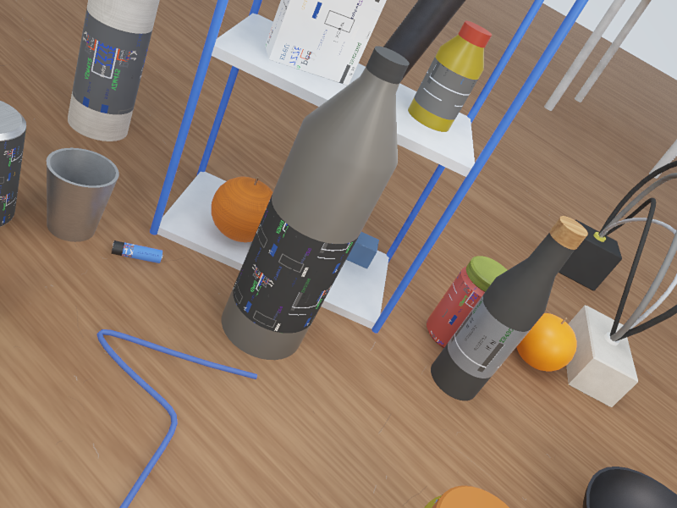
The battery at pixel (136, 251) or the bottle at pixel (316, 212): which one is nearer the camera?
The nearer one is the bottle.
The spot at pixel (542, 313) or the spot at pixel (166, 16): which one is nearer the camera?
The nearer one is the spot at pixel (542, 313).
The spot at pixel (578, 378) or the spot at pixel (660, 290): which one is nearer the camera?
The nearer one is the spot at pixel (578, 378).
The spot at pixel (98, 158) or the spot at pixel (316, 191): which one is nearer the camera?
The nearer one is the spot at pixel (316, 191).
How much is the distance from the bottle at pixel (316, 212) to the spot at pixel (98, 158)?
They're about 266 mm apart.
